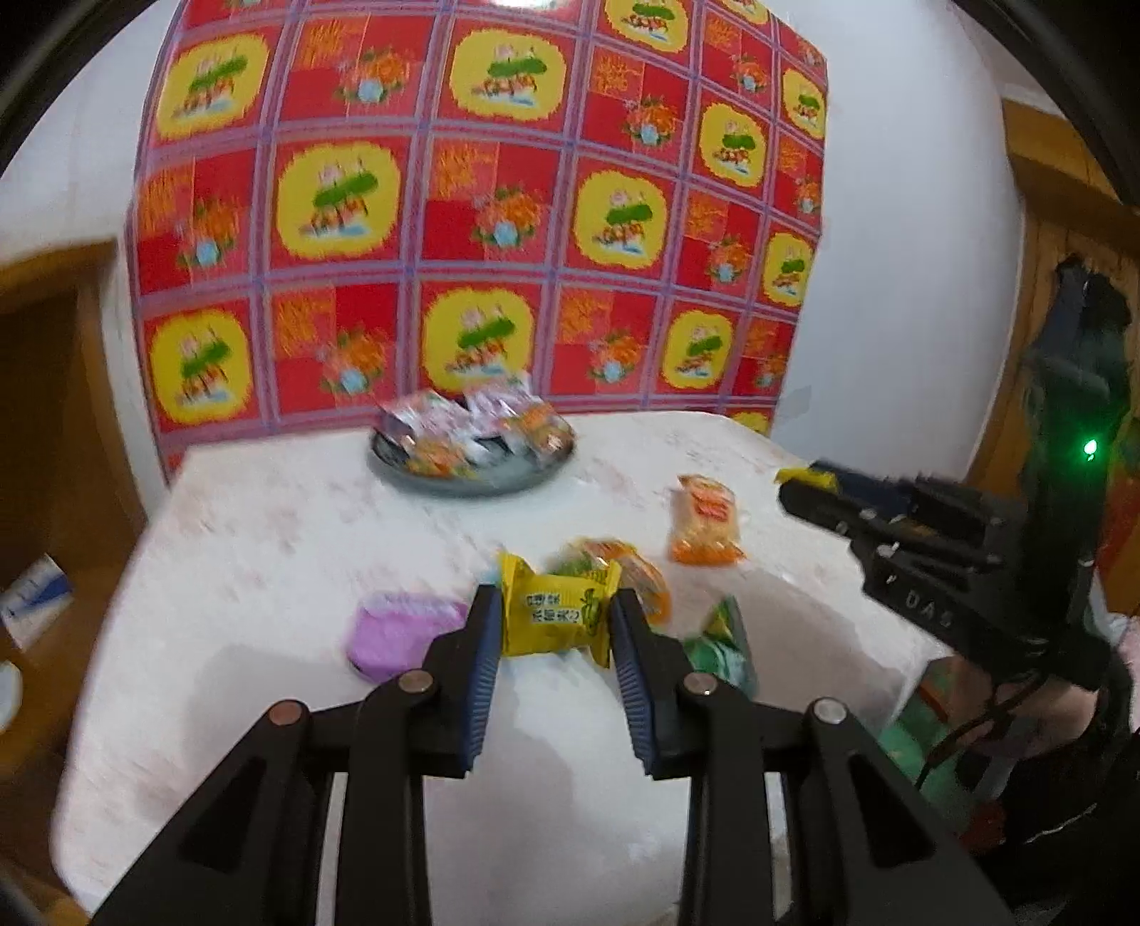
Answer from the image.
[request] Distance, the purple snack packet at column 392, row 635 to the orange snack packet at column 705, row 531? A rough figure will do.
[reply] 21 cm
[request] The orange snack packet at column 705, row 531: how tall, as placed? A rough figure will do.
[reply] 2 cm
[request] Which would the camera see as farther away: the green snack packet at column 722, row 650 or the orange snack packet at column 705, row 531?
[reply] the orange snack packet
